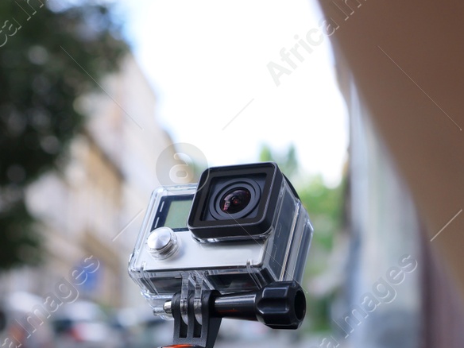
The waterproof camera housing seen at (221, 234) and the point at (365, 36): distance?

Just about 15.2cm.

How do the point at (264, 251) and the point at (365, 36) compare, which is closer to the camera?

The closer one is the point at (365, 36).

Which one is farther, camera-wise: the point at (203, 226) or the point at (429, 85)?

The point at (203, 226) is the farther one.

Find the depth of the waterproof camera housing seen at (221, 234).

Roughly 41.3cm from the viewpoint.

